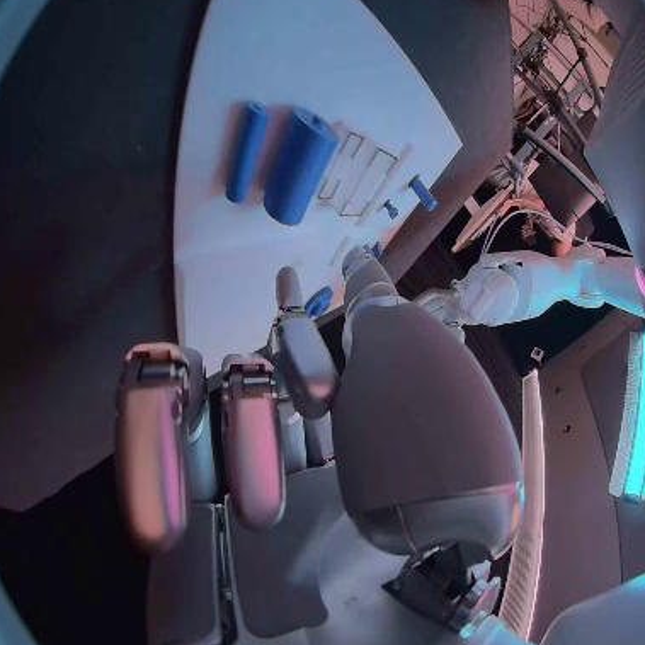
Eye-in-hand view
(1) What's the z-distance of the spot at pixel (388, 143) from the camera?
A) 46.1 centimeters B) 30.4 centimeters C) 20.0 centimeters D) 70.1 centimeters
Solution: C
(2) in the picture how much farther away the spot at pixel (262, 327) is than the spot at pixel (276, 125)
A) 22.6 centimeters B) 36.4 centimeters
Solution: A
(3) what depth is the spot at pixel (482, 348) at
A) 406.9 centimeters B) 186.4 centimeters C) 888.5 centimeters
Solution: B
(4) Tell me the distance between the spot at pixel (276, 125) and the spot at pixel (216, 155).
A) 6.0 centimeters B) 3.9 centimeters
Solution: B
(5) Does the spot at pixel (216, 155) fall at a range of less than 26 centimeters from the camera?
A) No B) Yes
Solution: B
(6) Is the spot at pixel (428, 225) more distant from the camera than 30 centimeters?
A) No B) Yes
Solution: B
